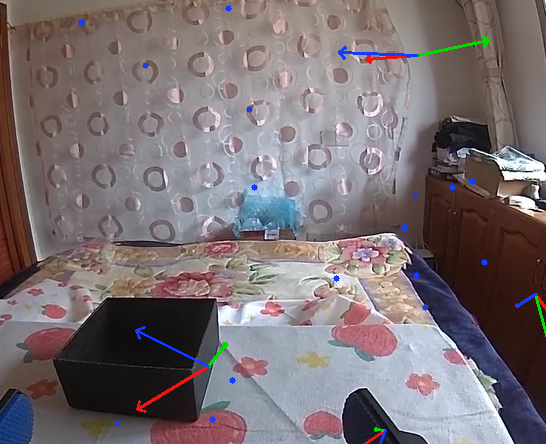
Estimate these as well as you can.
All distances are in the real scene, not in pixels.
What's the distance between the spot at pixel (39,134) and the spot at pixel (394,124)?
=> Around 7.0 ft
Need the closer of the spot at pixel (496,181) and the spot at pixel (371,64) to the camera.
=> The spot at pixel (496,181)
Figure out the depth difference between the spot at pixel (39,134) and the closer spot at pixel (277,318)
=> Around 3.4 ft
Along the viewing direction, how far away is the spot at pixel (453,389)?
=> Around 1.1 ft
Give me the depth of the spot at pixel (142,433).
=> Around 0.9 ft
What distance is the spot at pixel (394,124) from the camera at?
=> Around 7.0 ft
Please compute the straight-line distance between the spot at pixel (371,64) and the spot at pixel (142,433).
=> Around 7.3 ft
